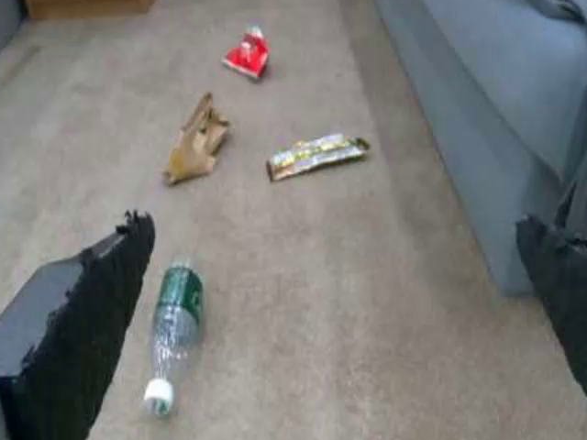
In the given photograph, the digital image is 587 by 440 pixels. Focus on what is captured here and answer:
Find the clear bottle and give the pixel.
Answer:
[172,324]

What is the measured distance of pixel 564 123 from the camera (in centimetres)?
46.7

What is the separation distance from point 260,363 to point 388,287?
0.213 m

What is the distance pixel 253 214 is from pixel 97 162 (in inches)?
14.83

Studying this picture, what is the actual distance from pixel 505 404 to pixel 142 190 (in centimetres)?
67.8

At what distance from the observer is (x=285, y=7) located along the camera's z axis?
1567mm

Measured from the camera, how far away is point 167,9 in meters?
1.610

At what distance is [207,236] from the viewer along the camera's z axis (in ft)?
2.521

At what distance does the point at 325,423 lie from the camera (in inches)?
20.77

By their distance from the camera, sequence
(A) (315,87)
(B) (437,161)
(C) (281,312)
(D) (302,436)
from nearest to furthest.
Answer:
(D) (302,436)
(C) (281,312)
(B) (437,161)
(A) (315,87)

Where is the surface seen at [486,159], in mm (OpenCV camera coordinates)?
(287, -67, 658)

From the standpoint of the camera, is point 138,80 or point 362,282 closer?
point 362,282

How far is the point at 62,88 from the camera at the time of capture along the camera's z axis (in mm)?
1205

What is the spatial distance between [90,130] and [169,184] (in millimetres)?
295

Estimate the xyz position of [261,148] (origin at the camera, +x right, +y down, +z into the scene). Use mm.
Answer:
(-65, -111, 947)

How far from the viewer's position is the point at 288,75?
3.896 feet

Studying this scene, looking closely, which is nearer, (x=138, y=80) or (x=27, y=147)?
(x=27, y=147)

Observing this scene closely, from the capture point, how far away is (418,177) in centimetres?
85.4
